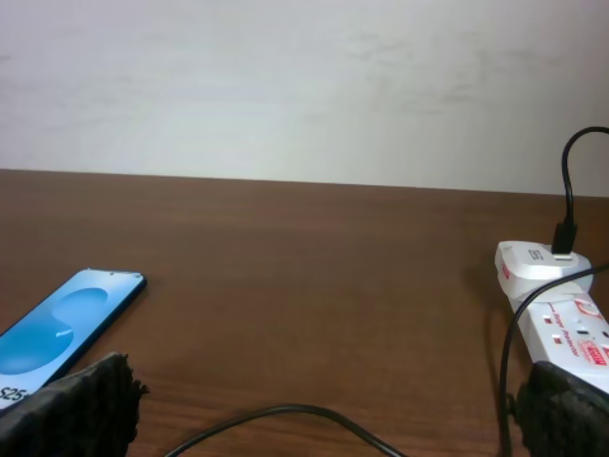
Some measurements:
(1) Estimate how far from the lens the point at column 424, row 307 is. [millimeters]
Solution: I'd estimate 373 millimeters.
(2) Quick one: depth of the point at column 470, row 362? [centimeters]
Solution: Roughly 31.3 centimeters from the viewpoint.
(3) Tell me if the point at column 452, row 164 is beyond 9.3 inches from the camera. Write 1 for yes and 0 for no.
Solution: 1
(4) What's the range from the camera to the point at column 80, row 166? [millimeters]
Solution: It's about 690 millimeters away.
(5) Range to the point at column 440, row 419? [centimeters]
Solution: 27.1 centimeters or so.
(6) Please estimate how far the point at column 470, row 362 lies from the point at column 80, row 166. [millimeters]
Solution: I'd say 653 millimeters.
